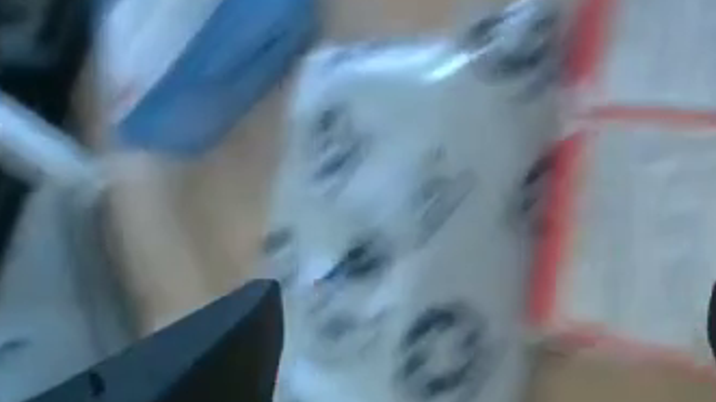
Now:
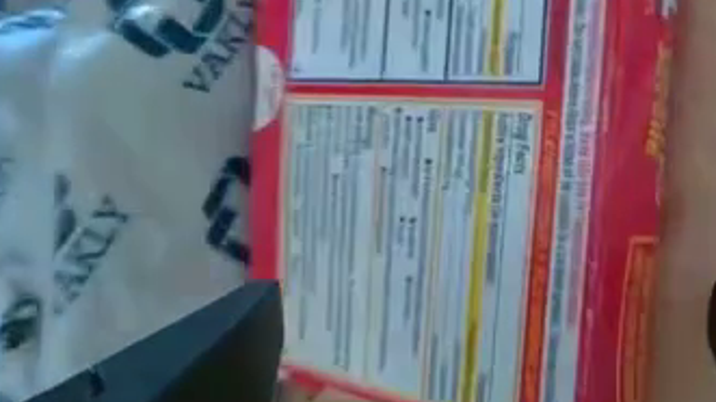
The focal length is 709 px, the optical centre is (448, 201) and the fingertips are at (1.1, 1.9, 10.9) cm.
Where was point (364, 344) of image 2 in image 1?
[636, 309]
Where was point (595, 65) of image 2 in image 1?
out of view
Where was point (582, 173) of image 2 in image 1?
out of view
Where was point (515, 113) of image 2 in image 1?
out of view
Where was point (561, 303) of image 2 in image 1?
out of view
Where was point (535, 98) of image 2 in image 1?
out of view
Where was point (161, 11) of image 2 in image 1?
[508, 49]
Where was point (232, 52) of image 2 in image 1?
[548, 80]
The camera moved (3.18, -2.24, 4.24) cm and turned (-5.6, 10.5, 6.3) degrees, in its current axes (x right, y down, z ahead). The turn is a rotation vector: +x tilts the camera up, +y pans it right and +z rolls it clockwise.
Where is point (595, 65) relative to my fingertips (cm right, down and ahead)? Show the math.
In image 1: out of view, so can't triangulate
Estimated depth ≈ 10.4 cm
Right of the camera = (x − centre x) × depth ÷ focal length = (595 − 448) × 10.4 ÷ 709 = 2.2 cm
Down from the camera = (y − centre y) × depth ÷ focal length = (65 − 201) × 10.4 ÷ 709 = -2.0 cm
From the fingertips = (right, down, depth) − fingertips = (2.2, -2.0, 10.4) − (1.1, 1.9, 10.9) = (1.1, -3.9, -0.5) cm
Between the fingers? no
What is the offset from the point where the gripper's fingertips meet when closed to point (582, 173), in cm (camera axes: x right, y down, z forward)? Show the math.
In image 1: out of view, so can't triangulate
Estimated depth ≈ 10.6 cm
Right of the camera = (x − centre x) × depth ÷ focal length = (582 − 448) × 10.6 ÷ 709 = 2.0 cm
Down from the camera = (y − centre y) × depth ÷ focal length = (173 − 201) × 10.6 ÷ 709 = -0.4 cm
From the fingertips = (right, down, depth) − fingertips = (2.0, -0.4, 10.6) − (1.1, 1.9, 10.9) = (0.9, -2.3, -0.3) cm
Between the fingers? no
